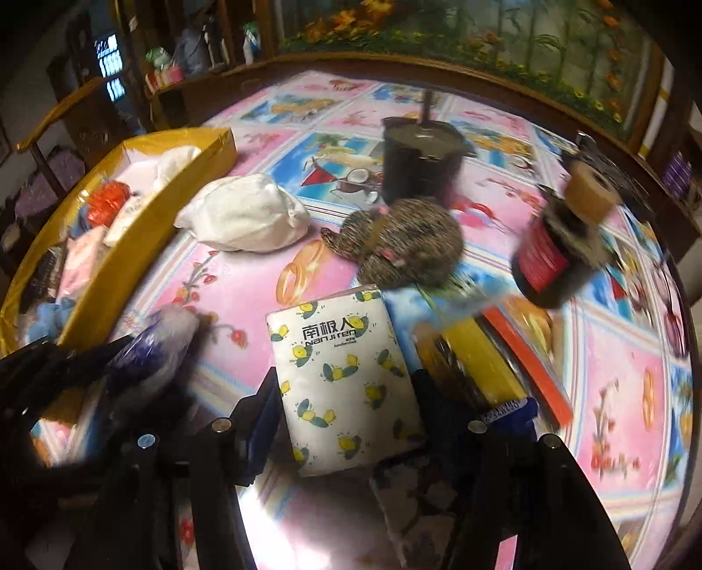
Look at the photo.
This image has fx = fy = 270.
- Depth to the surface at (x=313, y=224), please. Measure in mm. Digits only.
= 192
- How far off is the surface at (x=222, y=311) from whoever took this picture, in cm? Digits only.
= 15.8
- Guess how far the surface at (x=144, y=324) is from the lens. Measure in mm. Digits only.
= 155
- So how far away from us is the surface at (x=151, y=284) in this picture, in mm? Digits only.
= 173
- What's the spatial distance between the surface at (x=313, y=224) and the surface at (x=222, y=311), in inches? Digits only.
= 3.6
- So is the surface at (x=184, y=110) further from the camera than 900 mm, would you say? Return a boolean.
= True
